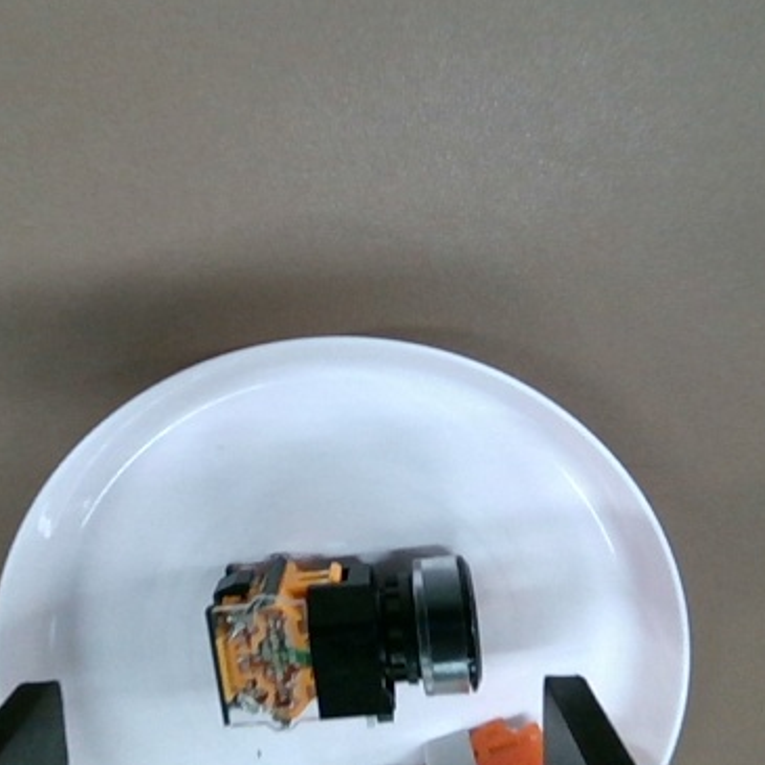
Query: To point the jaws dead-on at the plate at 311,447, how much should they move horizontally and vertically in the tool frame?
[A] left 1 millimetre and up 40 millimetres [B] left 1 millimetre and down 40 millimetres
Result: A
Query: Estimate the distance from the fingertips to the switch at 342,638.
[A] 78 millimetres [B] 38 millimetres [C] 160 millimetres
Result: B
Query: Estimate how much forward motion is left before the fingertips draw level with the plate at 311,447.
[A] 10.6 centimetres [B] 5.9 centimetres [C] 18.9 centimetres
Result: B
